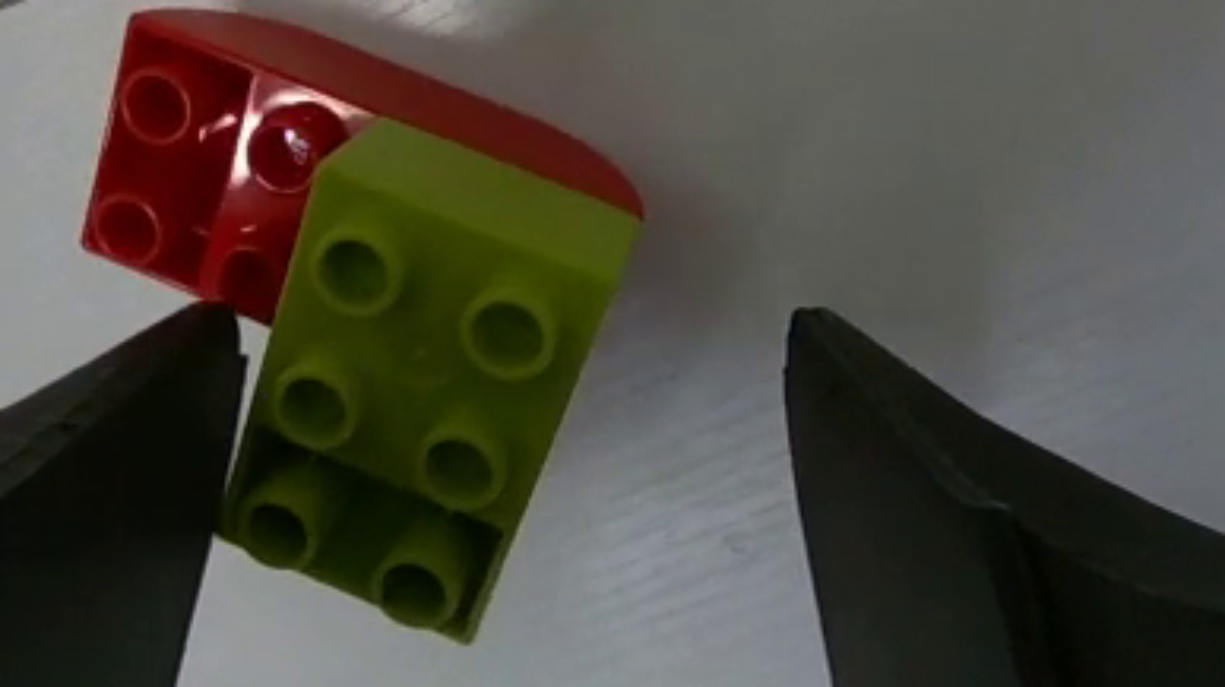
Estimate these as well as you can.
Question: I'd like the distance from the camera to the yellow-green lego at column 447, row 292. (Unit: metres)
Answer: ~0.122 m

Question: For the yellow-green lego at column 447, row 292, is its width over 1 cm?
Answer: yes

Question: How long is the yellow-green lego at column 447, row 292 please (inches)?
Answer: ~1.9 in

